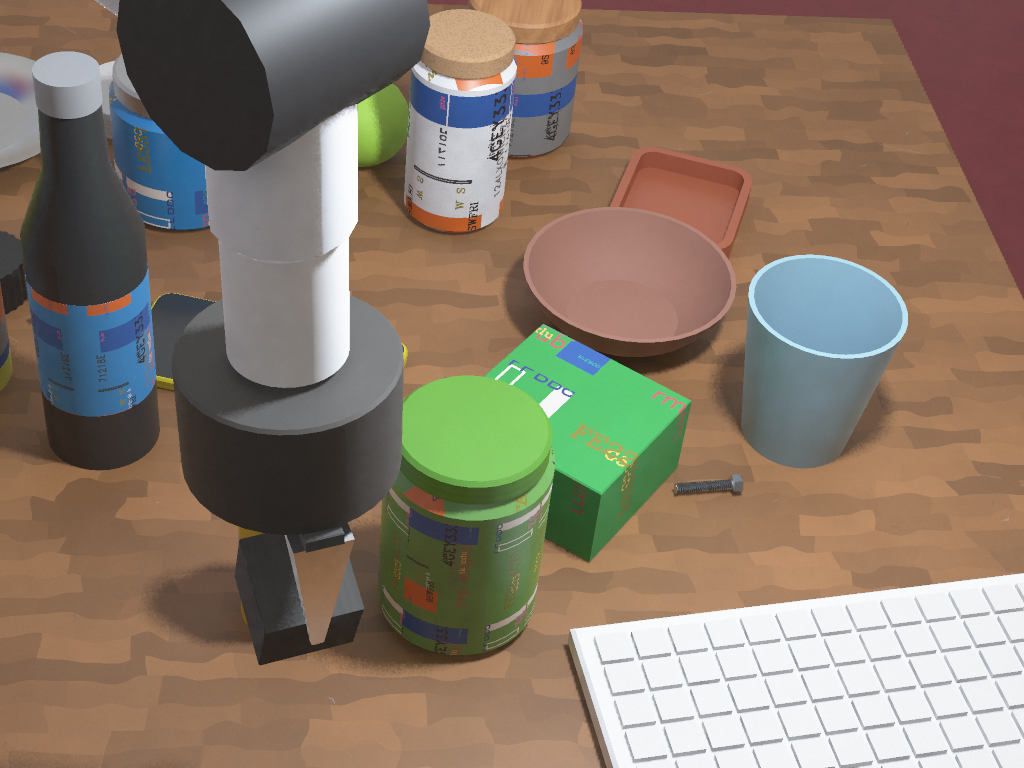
The depth of the spot at (100, 390) is eighty-seven centimetres.
Going straight from the bottle @ (87, 279) to the spot at (932, 53) covers one hundred ninety-five centimetres.
The distance from the tray @ (687, 192) to the jar @ (460, 121) is nineteen centimetres.
From the viewpoint of this photo, the spot at (373, 583) is eighty-seven centimetres away.
Seen from the camera, the bolt @ (714, 485) lies at a depth of ninety-three centimetres.
